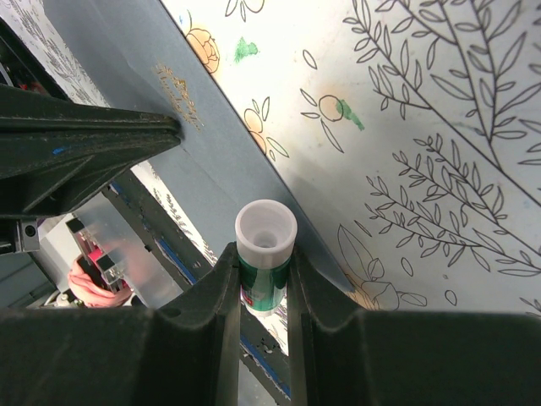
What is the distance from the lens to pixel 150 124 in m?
0.15

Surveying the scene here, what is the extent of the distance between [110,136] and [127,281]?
62.8cm

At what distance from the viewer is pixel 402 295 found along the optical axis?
0.12 metres

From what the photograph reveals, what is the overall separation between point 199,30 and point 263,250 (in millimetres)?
81

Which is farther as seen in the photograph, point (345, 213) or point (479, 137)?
point (345, 213)

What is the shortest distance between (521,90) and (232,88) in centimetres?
8.8

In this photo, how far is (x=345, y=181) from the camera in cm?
10.8

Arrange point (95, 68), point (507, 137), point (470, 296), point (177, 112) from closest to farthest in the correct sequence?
point (507, 137) < point (470, 296) < point (177, 112) < point (95, 68)

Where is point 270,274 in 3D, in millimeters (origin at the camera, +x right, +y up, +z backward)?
(0, -24, -116)

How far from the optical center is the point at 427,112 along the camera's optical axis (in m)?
0.08

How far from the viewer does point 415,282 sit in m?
0.11

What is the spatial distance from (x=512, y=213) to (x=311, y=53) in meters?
0.06

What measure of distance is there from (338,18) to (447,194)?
0.05m

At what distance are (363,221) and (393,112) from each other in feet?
0.13

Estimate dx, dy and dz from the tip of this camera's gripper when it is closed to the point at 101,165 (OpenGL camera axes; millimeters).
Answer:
(-82, 40, -13)

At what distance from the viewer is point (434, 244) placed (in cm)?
9.7

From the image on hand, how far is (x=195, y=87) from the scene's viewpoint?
0.449 feet

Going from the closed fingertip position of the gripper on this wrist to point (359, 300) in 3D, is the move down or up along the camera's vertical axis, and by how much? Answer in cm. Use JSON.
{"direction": "down", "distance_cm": 2.0}

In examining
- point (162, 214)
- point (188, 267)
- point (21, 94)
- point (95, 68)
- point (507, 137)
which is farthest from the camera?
point (188, 267)

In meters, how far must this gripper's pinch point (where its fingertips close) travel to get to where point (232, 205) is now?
0.03

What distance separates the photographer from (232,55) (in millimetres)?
112

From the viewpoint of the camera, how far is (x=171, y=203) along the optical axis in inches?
9.21

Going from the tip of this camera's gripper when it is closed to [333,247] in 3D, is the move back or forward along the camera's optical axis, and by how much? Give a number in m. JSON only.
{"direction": "back", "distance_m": 0.018}

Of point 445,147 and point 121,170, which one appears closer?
point 445,147

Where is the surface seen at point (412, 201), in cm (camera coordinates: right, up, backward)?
(4.0, 0.1, -9.4)

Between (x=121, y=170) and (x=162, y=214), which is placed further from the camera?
(x=162, y=214)

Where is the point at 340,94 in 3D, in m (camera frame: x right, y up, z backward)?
(0.019, 0.031, -0.091)
